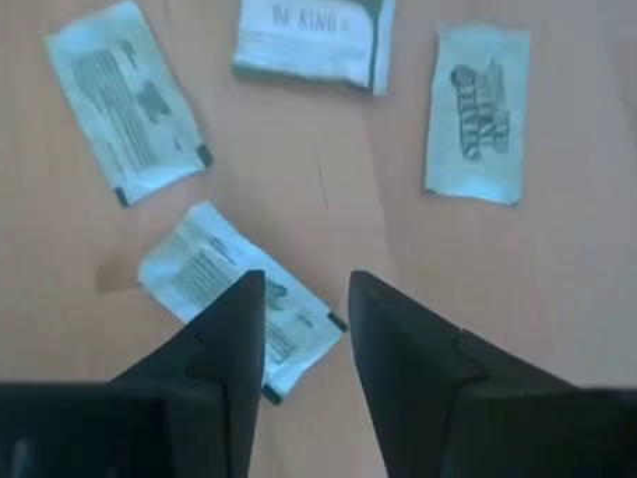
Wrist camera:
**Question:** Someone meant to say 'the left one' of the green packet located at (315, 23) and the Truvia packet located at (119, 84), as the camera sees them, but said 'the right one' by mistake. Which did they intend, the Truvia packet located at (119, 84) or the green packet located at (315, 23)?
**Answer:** the Truvia packet

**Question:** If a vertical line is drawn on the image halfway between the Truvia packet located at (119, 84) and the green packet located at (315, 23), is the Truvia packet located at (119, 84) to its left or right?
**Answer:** left

